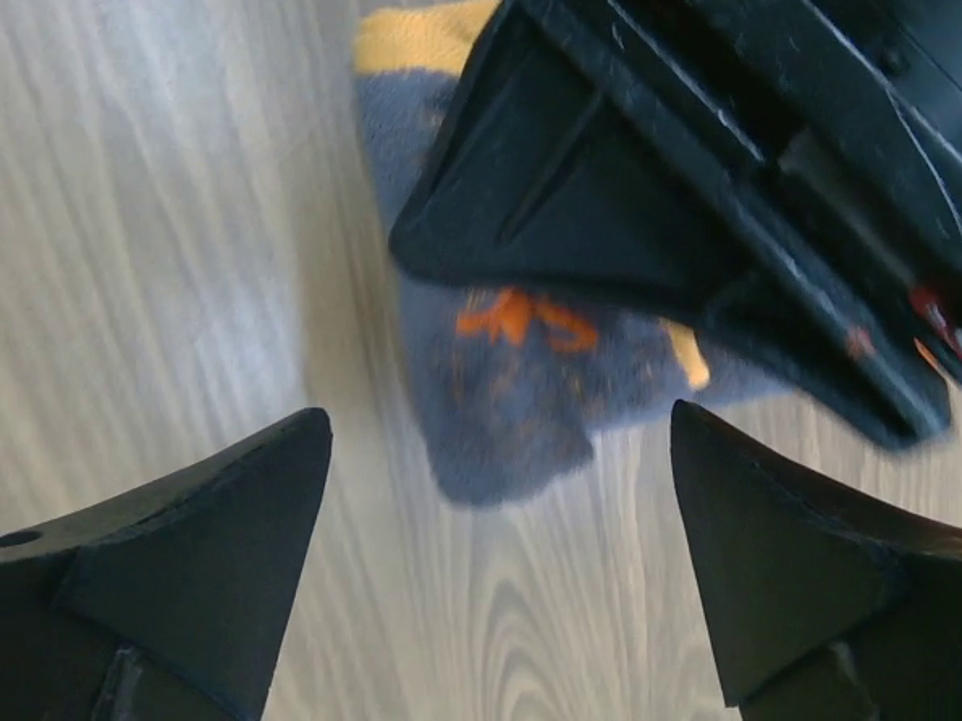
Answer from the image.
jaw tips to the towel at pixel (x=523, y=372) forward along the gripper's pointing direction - 0.023 metres
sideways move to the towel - 0.006 metres right
